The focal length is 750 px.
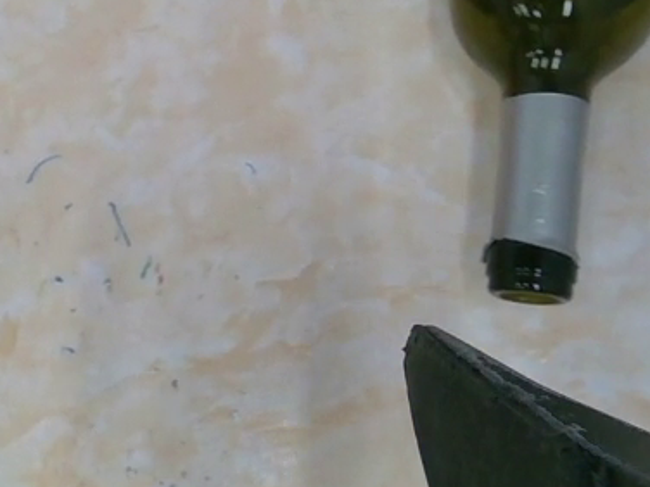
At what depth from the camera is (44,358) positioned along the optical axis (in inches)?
12.93

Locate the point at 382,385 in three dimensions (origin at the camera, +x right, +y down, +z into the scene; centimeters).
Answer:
(2.2, 5.6, 30.3)

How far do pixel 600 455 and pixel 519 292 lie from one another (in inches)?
6.87

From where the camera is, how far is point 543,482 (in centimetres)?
9.7

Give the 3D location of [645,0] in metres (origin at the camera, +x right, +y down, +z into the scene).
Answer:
(0.106, -0.081, 0.269)

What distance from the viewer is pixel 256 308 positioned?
0.32 m

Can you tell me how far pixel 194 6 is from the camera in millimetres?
359

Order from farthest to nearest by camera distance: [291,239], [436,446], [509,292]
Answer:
[291,239] > [509,292] > [436,446]

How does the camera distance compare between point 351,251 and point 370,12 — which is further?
point 370,12

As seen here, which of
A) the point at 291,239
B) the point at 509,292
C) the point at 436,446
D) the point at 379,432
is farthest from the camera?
the point at 291,239

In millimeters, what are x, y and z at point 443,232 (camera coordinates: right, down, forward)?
(46, -5, 314)

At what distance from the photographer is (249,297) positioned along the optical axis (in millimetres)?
320

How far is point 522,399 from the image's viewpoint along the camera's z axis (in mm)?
108

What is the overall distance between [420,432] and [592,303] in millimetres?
175

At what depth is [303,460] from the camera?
301mm

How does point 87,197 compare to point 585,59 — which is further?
point 87,197

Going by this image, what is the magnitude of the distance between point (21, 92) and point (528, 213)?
25.4 cm

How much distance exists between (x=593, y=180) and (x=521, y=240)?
70 millimetres

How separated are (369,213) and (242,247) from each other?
0.06m

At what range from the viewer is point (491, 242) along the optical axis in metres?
0.27

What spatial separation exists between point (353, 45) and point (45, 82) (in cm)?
15.6

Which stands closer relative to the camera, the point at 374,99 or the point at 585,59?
the point at 585,59

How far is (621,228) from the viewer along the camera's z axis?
11.96 inches
